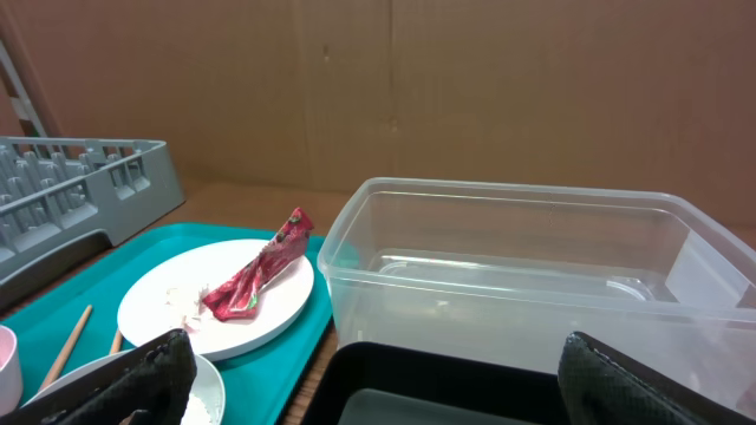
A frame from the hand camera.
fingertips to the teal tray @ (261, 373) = left: 95 mm / down: 184 mm / forward: 160 mm
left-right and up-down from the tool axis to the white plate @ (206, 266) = left: 200 mm / down: 174 mm
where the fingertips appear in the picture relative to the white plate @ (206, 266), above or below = below
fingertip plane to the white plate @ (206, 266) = 307 mm
